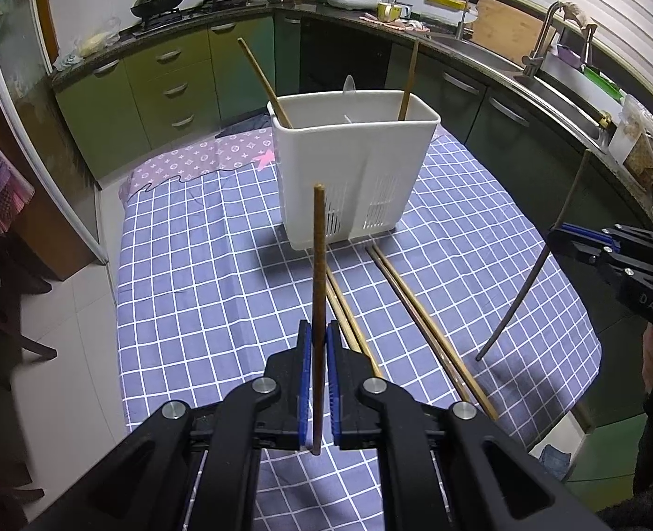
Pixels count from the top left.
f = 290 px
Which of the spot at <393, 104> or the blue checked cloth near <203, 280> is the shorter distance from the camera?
spot at <393, 104>
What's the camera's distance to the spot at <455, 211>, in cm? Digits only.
38.3
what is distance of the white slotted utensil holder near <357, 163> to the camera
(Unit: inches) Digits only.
9.3
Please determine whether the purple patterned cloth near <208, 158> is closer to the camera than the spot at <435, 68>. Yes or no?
Yes
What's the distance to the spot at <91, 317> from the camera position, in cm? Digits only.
94.9
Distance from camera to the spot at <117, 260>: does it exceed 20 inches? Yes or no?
Yes
